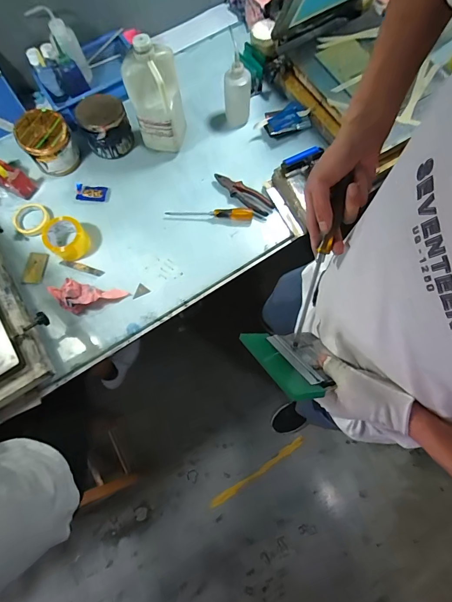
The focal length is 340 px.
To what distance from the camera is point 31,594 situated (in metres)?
1.26

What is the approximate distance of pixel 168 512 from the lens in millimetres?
1419

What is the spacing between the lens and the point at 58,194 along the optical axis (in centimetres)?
104.6

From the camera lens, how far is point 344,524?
1392mm

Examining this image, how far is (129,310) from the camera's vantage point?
90.5 centimetres

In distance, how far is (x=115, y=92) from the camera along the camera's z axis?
103.1 centimetres

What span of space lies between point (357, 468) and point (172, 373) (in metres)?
0.90

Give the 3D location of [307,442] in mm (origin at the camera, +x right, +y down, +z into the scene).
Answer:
(355, 614, 1472)

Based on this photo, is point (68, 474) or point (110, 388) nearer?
point (68, 474)

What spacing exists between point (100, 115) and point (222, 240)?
0.50 m

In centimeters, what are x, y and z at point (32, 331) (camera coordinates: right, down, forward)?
(-47.1, 7.5, 82.6)

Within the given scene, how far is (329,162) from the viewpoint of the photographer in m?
0.43

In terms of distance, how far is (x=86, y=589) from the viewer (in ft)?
4.32

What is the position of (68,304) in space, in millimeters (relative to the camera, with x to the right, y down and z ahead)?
(-395, 9, 848)

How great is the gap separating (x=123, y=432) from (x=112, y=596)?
613 mm

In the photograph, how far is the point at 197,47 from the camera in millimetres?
1170

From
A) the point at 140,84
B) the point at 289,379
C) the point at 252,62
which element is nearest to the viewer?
the point at 289,379

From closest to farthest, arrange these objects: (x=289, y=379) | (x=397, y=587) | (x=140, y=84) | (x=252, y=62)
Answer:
1. (x=289, y=379)
2. (x=140, y=84)
3. (x=252, y=62)
4. (x=397, y=587)

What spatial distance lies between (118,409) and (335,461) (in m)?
0.96

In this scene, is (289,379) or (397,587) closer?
(289,379)

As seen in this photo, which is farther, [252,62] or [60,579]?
[60,579]

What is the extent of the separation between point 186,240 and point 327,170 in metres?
0.57

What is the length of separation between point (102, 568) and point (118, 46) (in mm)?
1914
